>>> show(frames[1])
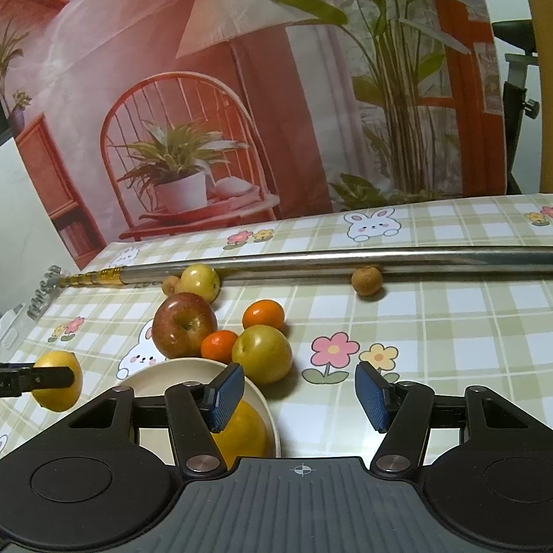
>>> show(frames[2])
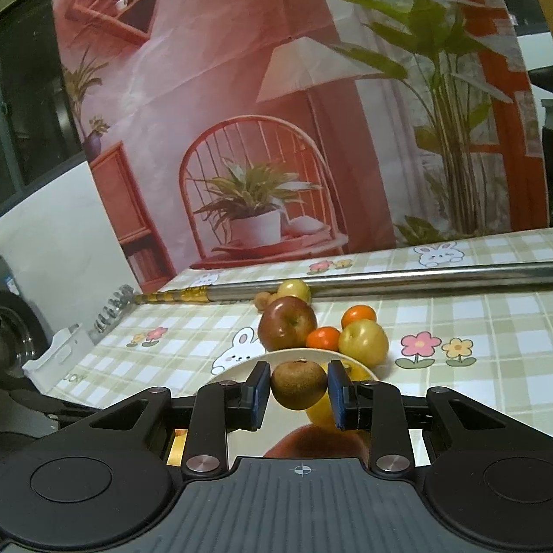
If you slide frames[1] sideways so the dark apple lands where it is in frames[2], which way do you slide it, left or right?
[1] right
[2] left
1

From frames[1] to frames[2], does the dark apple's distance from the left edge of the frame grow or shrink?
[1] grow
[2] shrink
1

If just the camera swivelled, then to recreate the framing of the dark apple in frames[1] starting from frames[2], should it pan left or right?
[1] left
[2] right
2

